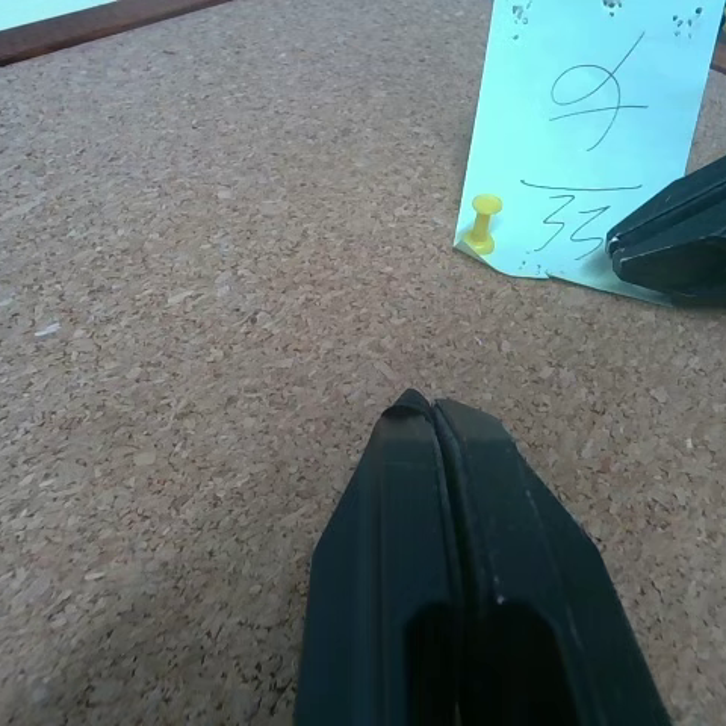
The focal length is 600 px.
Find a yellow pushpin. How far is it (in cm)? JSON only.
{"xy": [489, 204], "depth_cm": 13.1}
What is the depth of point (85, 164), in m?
0.148
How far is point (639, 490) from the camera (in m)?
0.102
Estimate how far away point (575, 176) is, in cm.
14.6
